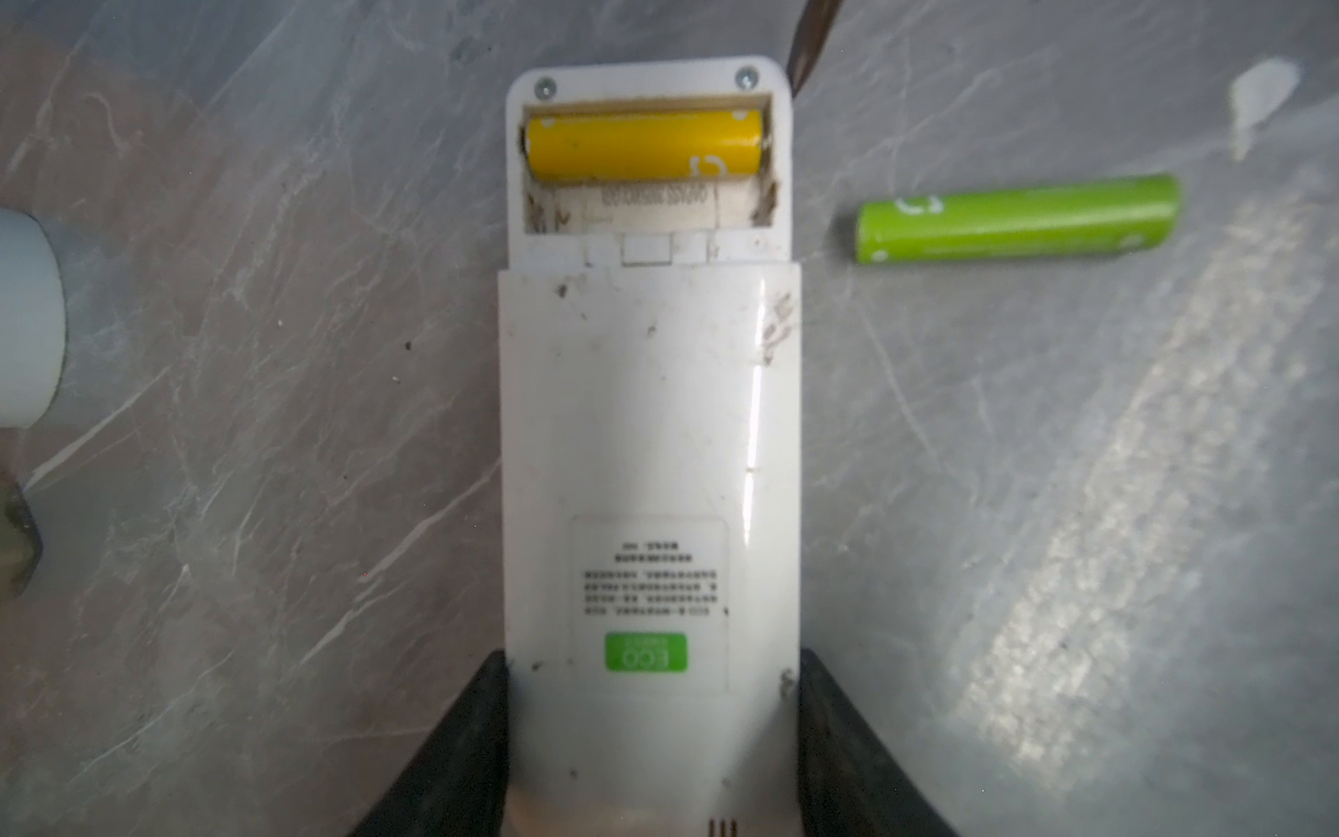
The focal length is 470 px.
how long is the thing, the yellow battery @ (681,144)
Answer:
1.7 inches
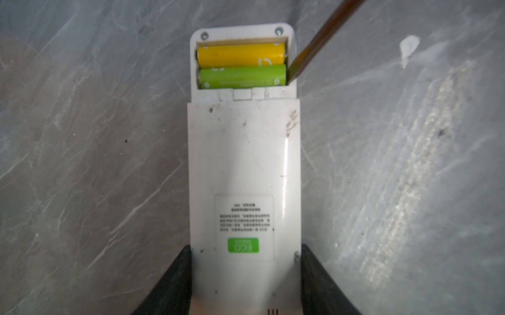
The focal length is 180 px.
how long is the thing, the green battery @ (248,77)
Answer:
1.7 inches
